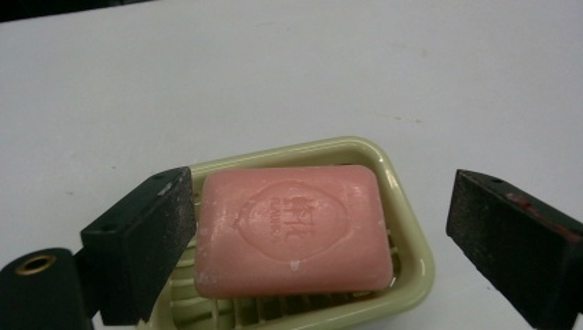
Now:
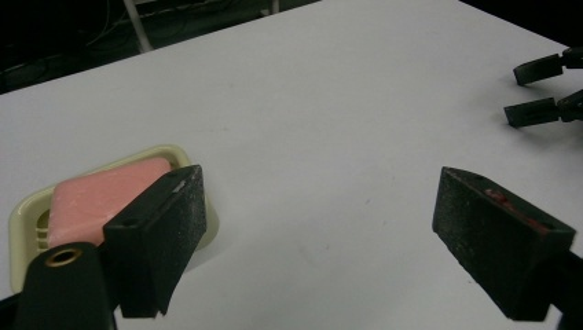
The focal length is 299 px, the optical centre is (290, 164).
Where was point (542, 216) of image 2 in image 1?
on the gripper
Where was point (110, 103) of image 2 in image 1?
[256, 43]
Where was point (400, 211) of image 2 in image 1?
out of view
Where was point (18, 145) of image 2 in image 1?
[143, 78]
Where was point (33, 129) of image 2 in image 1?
[161, 60]
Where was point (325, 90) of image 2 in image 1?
[571, 90]
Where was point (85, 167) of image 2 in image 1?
[223, 131]
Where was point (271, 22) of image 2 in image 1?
out of view
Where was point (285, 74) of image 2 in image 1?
[503, 51]
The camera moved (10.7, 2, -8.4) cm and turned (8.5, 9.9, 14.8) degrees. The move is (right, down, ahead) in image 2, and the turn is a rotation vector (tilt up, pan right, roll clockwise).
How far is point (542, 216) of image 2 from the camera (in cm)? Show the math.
Same point in image 1: it moves with the camera, so can't triangulate
Depth ~ 6.5 cm
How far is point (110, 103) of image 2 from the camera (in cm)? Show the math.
Same point in image 1: (256, 43)
Lens distortion: small
Corrected for the turn = (256, 43) rotated by (-8.5, -9.9, -14.8) degrees = (181, 107)
Shift in x = 181 - 110 = 71 px
Pixels from centre = 181 - 290 = -109 px
Depth = (focal length * move right - pixels from centre * move ahead) / shift = (299 * 10.7 - (-109) * (-8.4)) / 71 = (3199.3 - 915.6) / 71 = 2283.7 / 71 = 32.2 cm
